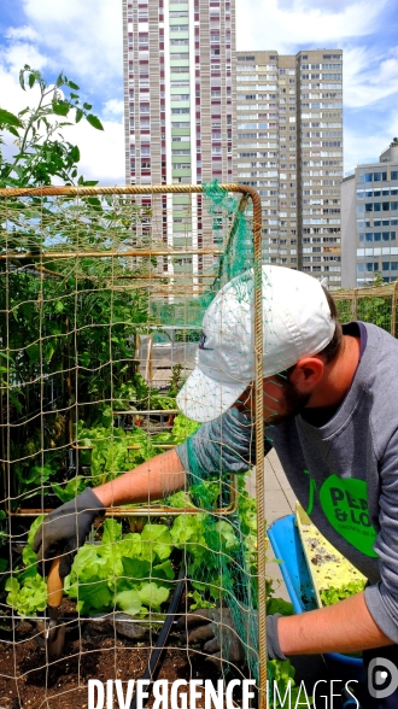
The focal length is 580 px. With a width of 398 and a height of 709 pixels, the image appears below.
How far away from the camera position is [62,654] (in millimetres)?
2201

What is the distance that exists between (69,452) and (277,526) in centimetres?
159

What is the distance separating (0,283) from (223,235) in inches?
41.9

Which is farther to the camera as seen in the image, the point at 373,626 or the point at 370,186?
the point at 370,186

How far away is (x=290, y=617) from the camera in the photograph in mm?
1624

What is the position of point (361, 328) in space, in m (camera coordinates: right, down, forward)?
(0.47, -0.08, 1.70)

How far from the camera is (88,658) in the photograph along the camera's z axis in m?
2.23

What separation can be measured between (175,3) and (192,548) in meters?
86.1

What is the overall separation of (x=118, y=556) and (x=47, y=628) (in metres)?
0.44

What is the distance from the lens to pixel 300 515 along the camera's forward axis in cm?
331

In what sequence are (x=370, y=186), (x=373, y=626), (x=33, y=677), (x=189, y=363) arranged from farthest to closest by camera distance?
(x=370, y=186), (x=189, y=363), (x=33, y=677), (x=373, y=626)

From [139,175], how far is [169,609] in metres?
77.9

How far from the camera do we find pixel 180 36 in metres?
75.2

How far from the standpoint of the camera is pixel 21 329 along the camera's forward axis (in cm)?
293

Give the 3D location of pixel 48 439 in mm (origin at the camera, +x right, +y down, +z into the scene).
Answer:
(-954, 540, 3681)

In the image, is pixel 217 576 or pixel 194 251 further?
pixel 194 251

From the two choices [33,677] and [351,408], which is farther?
[33,677]

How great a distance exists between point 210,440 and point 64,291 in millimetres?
2241

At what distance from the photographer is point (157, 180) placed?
7493cm

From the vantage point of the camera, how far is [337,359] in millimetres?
1579

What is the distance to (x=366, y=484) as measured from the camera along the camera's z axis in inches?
63.7

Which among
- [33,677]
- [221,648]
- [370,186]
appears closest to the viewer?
[221,648]

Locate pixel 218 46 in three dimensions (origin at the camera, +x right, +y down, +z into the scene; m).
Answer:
(2.55, -39.42, 74.13)
